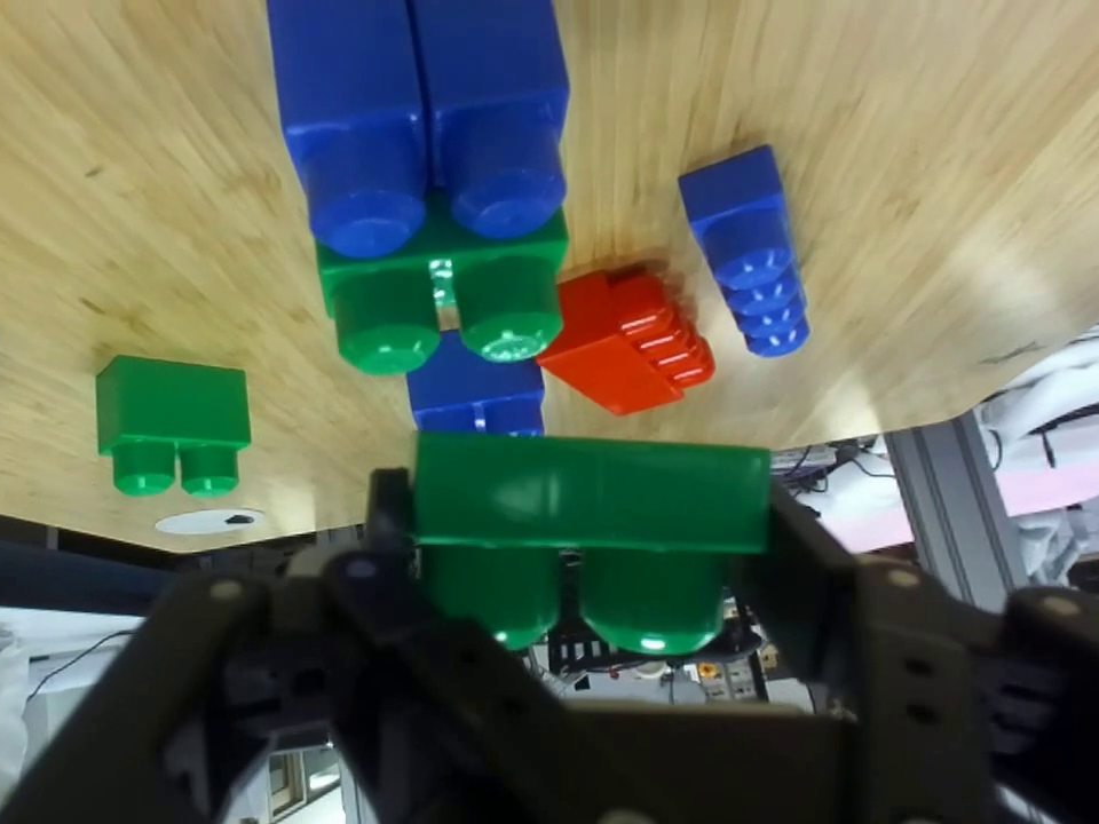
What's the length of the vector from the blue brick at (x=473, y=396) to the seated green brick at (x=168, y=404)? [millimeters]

137 mm

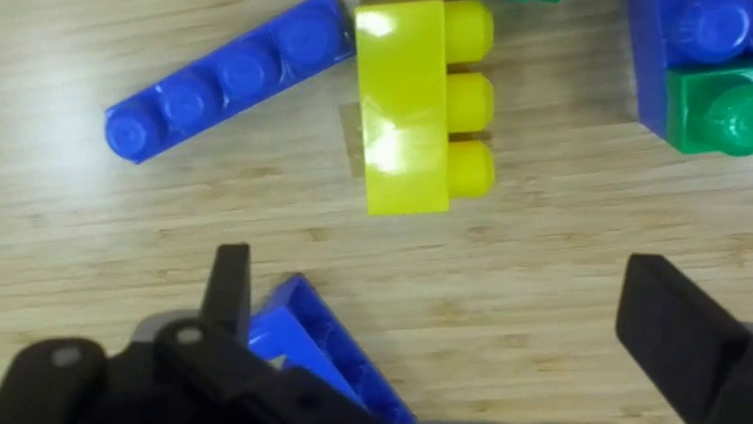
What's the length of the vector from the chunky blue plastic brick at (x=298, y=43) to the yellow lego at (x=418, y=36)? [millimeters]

51 mm

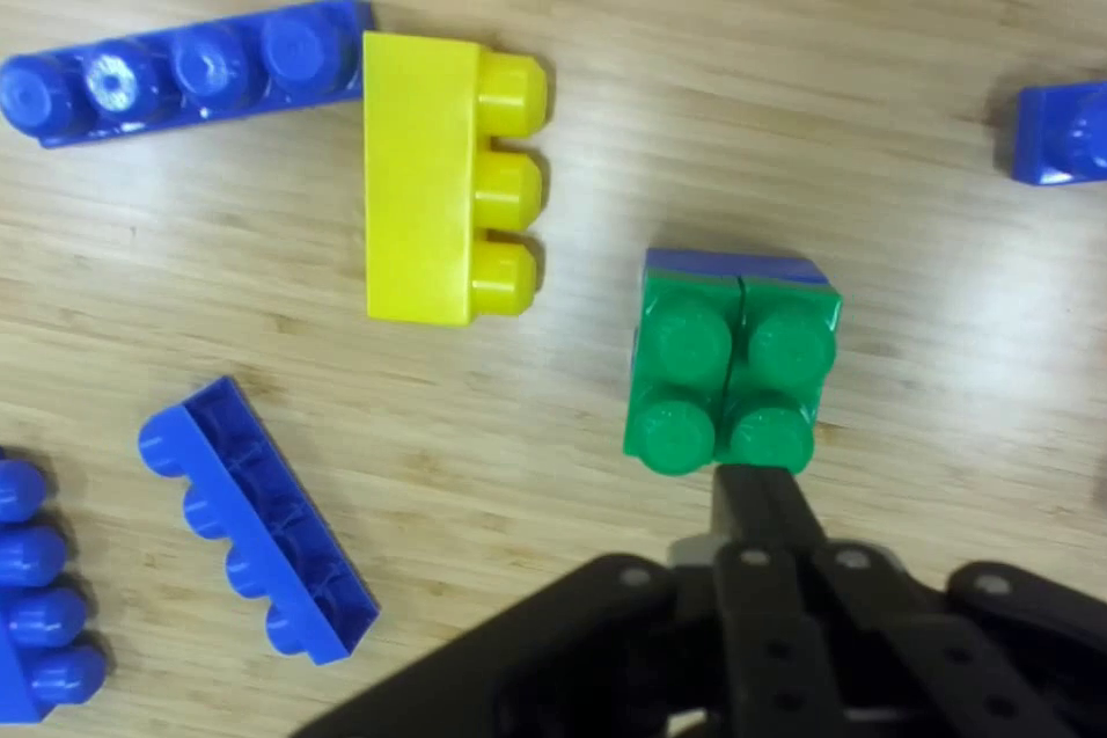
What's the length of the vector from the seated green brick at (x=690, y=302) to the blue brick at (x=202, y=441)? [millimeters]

200 mm

